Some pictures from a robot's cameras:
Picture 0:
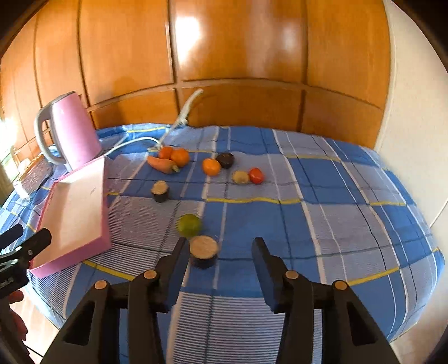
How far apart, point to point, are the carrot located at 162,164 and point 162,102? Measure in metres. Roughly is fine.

0.27 m

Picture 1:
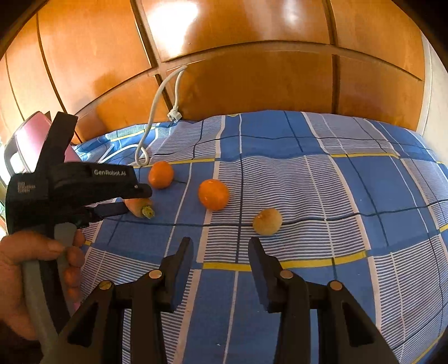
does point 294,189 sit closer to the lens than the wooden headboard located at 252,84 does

yes

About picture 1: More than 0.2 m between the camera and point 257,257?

no

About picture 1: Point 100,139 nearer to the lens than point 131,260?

no

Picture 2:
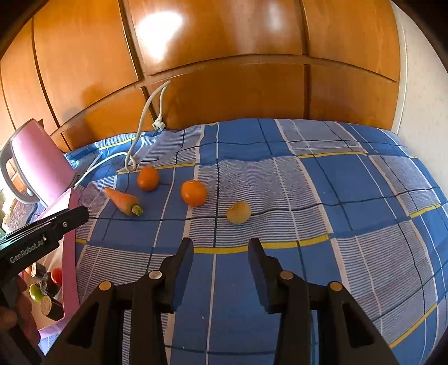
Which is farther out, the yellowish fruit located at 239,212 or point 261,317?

the yellowish fruit located at 239,212

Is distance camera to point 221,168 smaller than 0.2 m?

no

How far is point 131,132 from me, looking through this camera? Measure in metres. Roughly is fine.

0.41 m

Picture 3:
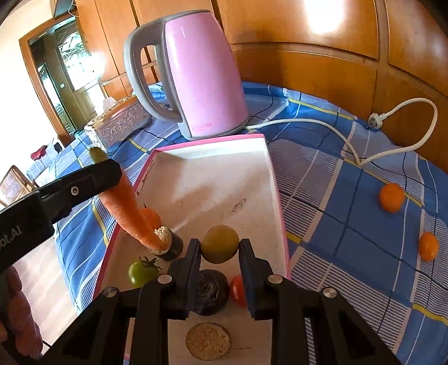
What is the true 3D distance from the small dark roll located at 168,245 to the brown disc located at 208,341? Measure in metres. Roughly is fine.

0.10 m

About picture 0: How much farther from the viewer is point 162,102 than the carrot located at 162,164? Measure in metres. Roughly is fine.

0.13 m

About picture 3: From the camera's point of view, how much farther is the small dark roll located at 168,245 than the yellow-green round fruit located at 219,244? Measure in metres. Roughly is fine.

0.06 m

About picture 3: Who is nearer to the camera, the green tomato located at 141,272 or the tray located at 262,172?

the green tomato

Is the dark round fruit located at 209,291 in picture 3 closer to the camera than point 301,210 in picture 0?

yes

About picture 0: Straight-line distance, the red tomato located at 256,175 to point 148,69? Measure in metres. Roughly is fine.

0.46 m

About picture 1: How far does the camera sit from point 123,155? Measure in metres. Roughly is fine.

0.34 m

